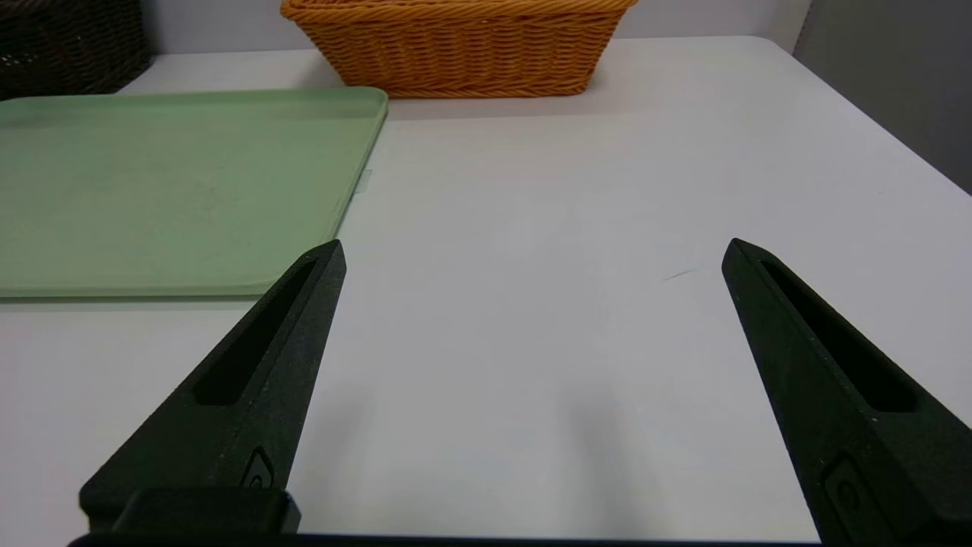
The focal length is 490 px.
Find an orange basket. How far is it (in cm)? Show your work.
Pixel: (420, 48)
Edges: (318, 48), (603, 48)
Span in the image = 603 - 318 = 285 px
Physical span ≈ 24.1 cm
Distance = focal length * physical span / span in the image = 490 * 24.1 / 285 = 41.4 cm
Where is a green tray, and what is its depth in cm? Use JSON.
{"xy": [173, 192], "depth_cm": 34.4}
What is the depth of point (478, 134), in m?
0.395
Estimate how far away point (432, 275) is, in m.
0.272
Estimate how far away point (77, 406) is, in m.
0.217
